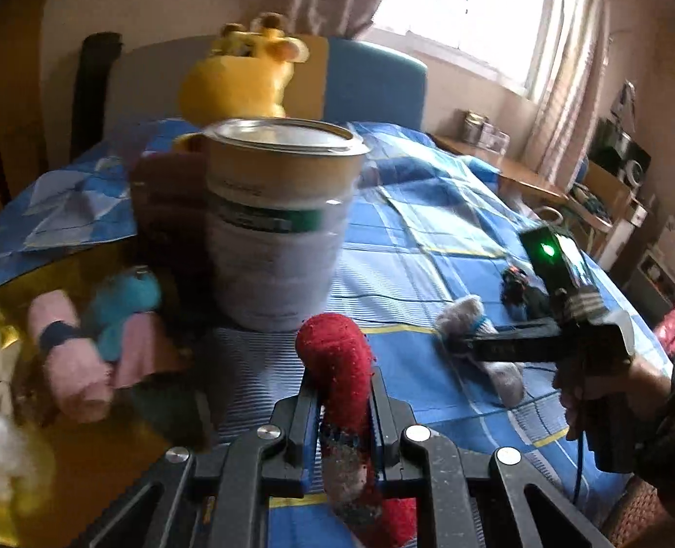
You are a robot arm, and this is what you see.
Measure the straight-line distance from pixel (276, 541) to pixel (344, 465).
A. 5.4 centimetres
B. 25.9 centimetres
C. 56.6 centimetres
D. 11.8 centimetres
D
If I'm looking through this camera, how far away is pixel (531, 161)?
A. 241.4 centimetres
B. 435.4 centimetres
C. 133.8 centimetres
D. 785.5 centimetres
C
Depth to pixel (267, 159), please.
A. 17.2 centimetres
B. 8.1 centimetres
A
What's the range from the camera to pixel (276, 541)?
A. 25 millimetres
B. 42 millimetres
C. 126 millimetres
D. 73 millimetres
C
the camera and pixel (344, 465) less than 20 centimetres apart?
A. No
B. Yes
B
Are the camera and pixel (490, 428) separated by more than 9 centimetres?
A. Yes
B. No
A
